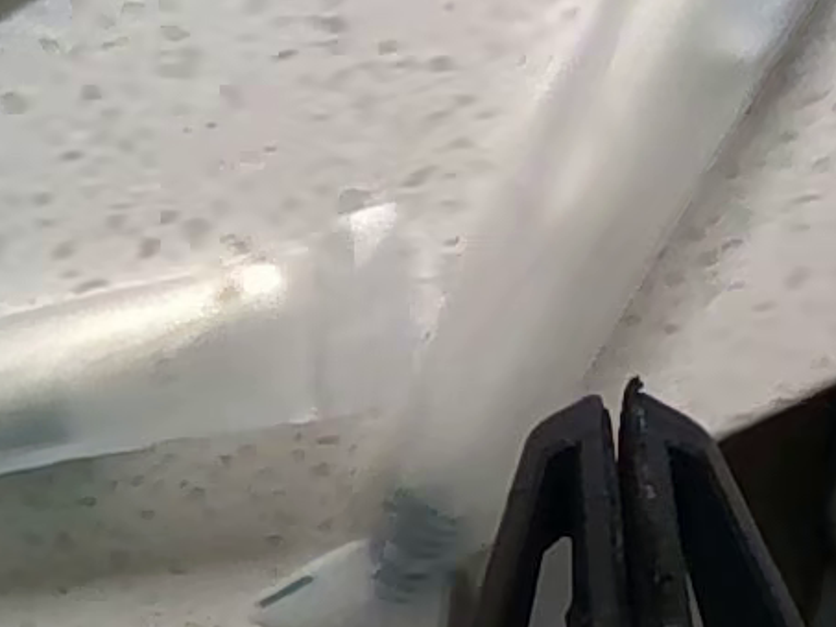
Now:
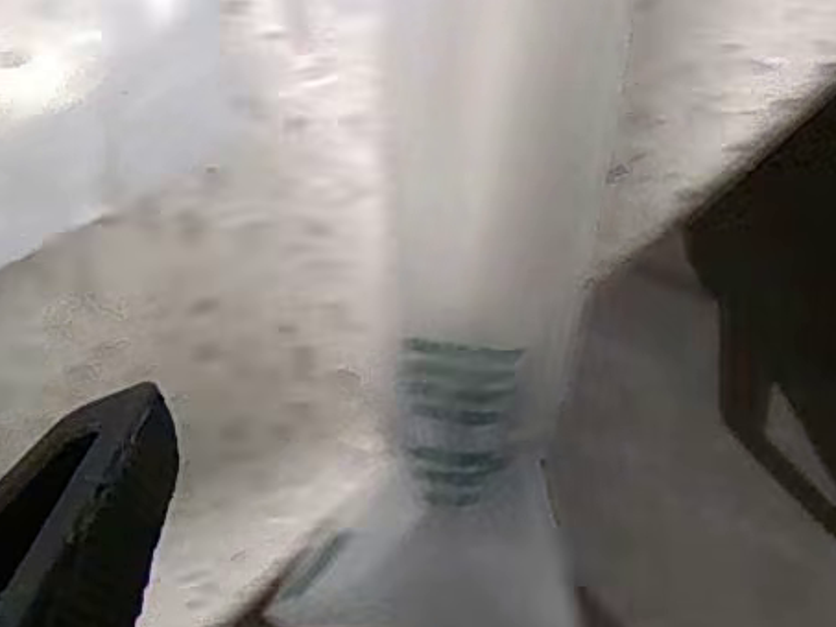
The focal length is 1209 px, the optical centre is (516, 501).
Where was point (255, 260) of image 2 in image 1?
[373, 420]
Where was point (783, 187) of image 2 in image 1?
hidden
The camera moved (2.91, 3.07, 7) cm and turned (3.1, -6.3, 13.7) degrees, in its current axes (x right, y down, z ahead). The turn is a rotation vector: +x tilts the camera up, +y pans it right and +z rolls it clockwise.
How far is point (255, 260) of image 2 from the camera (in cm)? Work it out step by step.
Match in image 1: (373, 420)
Lens distortion: small
Corrected for the turn = (373, 420) rotated by (-3.1, 6.3, -13.7) degrees = (498, 505)
Shift in y = 505 - 260 = 245 px
Pixels from centre = 505 - 501 = 4 px
Depth = (focal length * move down - pixels from centre * move ahead) / shift = (1209 * 3.07 - 4 * 7) / 245 = (3711.63 - 28) / 245 = 3683.63 / 245 = 15.0 cm
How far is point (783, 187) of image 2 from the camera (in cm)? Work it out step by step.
Match in image 1: hidden, so can't triangulate
Depth ~ 92.4 cm
